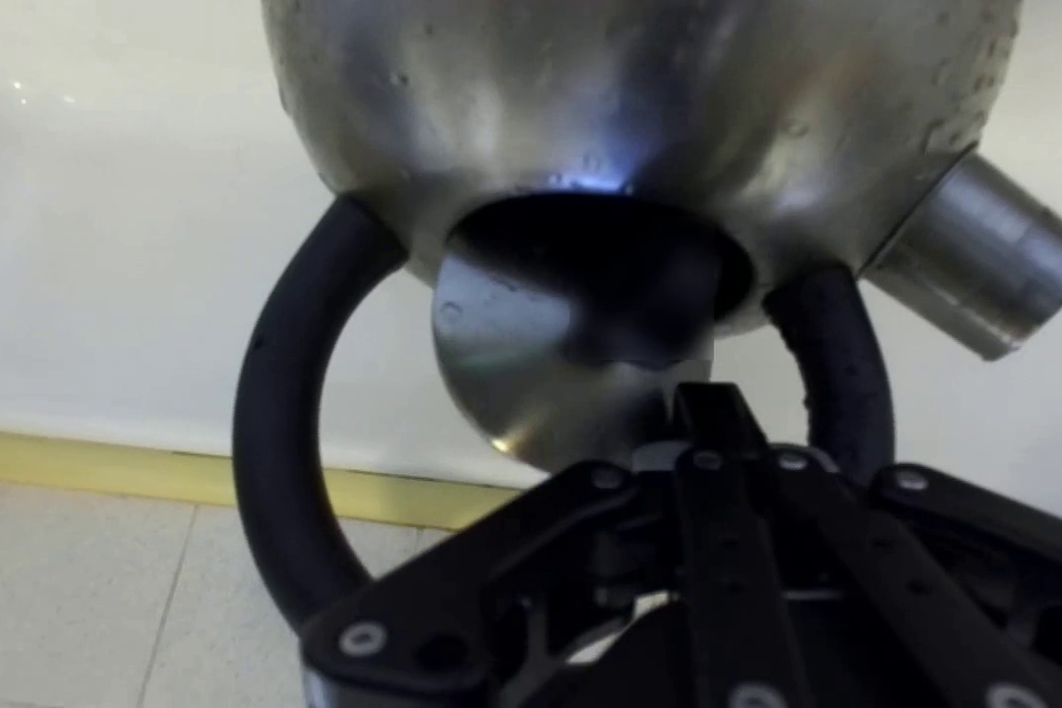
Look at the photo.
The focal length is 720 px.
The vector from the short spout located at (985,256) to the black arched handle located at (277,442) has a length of 0.142 m.
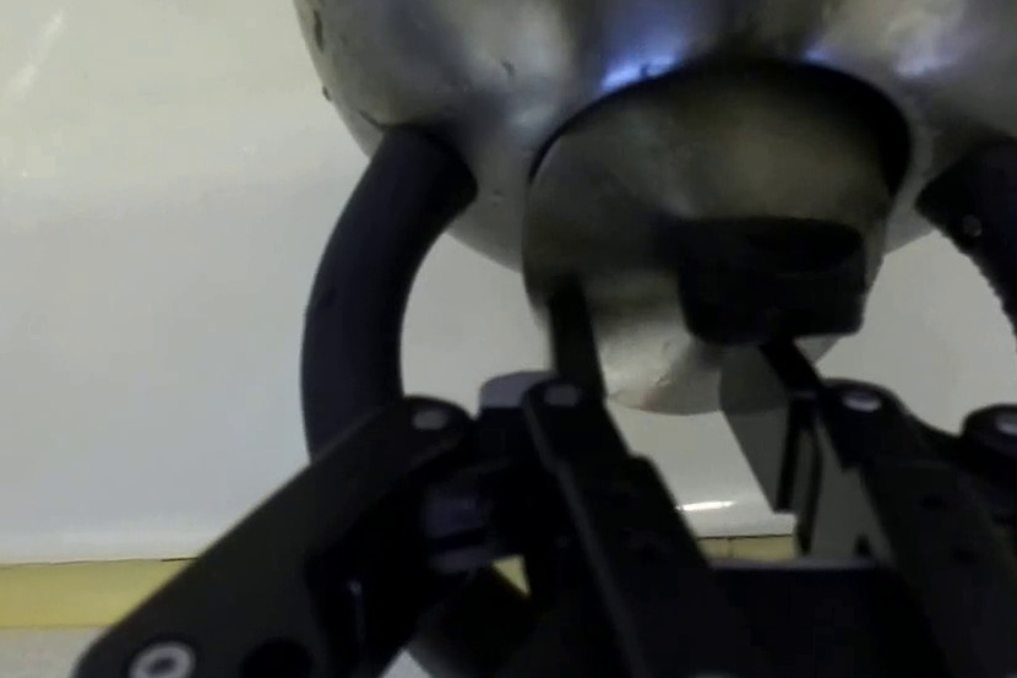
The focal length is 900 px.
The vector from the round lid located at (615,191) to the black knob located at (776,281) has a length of 0.027 m.
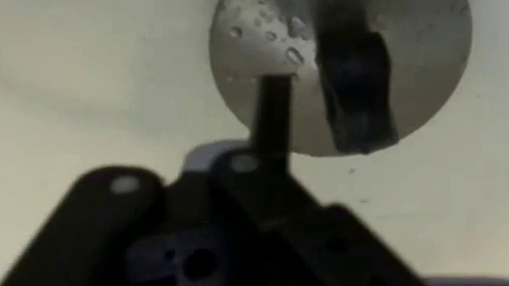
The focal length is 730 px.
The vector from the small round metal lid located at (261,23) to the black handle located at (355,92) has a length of 0.036 m.
